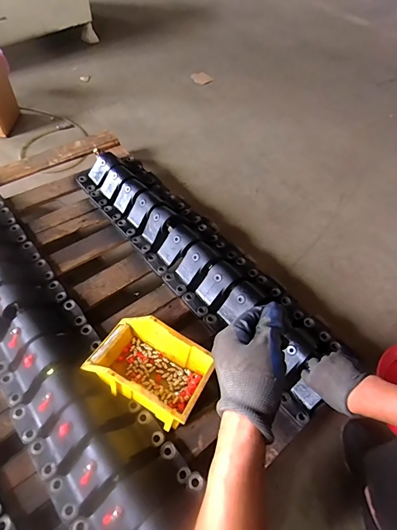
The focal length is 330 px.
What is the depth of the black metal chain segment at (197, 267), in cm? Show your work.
Edges: (210, 247), (181, 282)
Physical span ≈ 12.5 cm
Apparent span = √((210 − 181)² + (282 − 247)²) = 45 px
Distance = focal length × physical span / apparent span = 330 × 12.5 / 45 = 91.7 cm
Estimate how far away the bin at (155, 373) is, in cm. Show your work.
Edges: (103, 340), (195, 405)
Physical span ≈ 24.3 cm
Apparent span = √((195 − 103)² + (405 − 340)²) = 113 px
Distance = focal length × physical span / apparent span = 330 × 24.3 / 113 = 71.0 cm
